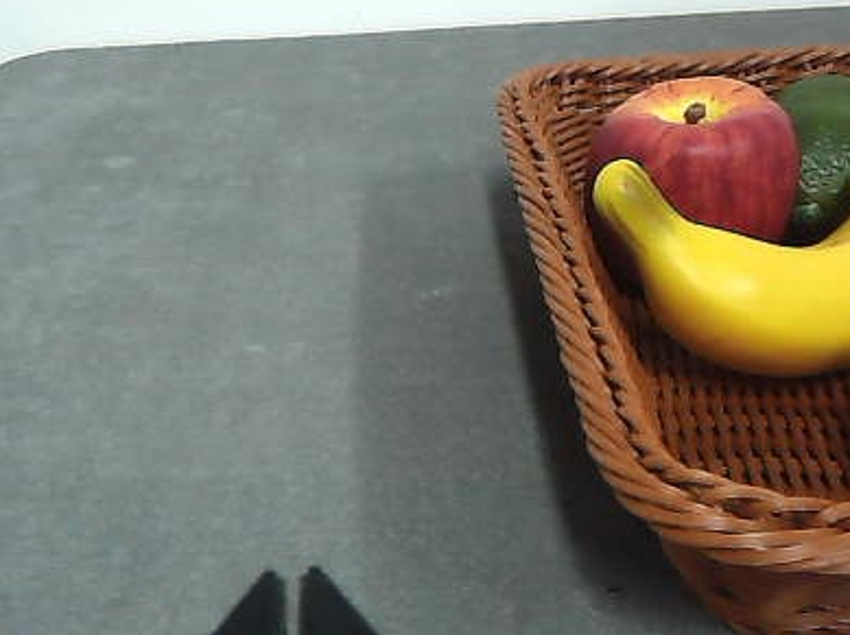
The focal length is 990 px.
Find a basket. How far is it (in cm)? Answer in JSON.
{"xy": [785, 568], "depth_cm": 20.0}
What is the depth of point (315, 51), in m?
0.68
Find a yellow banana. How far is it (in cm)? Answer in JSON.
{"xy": [761, 306], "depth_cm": 28.4}
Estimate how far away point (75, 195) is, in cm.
50.6
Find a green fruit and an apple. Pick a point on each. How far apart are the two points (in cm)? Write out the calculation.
Green fruit: pixel (848, 121), depth ≈ 35.9 cm
Apple: pixel (711, 140), depth ≈ 32.1 cm
Gap in the image plane ≈ 6.7 cm
Depth gap = 35.9 - 32.1 = 3.8 cm
Distance = √(gap in the image plane² + depth gap²) = √(6.7² + 3.8²) = 7.7 cm
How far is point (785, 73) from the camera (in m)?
0.40
